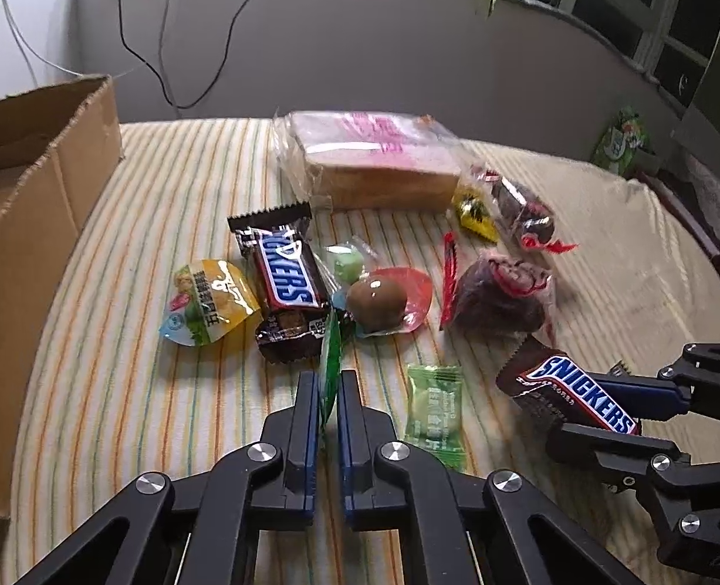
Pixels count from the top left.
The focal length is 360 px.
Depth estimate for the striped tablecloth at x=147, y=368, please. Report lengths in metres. That's 0.123 metres.
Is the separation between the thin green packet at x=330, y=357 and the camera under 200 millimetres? yes
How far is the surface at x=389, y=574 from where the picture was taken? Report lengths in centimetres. Maybe 9.4 centimetres.
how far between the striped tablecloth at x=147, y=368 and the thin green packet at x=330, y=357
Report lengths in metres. Straight line: 0.075 metres.
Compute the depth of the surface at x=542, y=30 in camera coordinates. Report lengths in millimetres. It's 512 millimetres away.
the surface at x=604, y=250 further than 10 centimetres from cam yes
